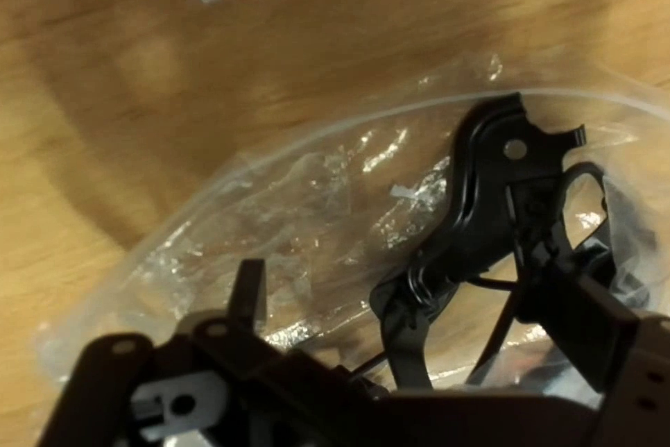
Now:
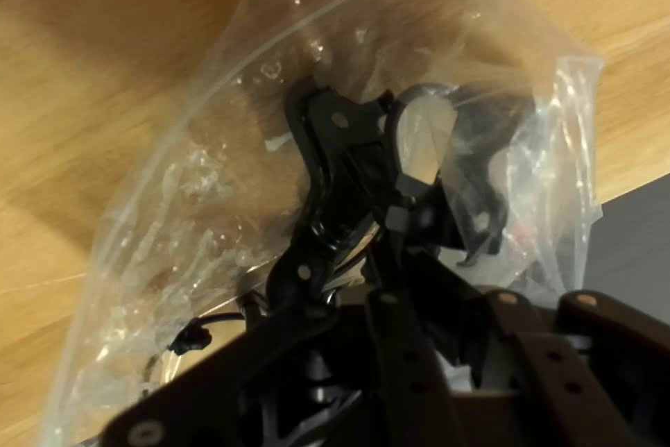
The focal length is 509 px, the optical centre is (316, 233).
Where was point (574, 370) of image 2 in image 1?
on the gripper
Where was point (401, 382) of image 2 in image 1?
on the gripper
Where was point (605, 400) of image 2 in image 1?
on the gripper
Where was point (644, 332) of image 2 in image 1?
on the gripper
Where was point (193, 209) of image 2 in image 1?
hidden
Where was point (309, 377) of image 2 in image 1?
on the gripper
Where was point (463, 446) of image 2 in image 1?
on the gripper
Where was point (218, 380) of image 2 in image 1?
on the gripper
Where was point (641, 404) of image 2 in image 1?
on the gripper
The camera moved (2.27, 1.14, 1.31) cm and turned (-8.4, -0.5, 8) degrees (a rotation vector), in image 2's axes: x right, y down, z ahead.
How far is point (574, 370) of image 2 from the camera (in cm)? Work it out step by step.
In image 1: it moves with the camera, so can't triangulate
Depth ≈ 9.2 cm
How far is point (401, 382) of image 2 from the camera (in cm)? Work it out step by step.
In image 1: it moves with the camera, so can't triangulate
Depth ≈ 9.0 cm
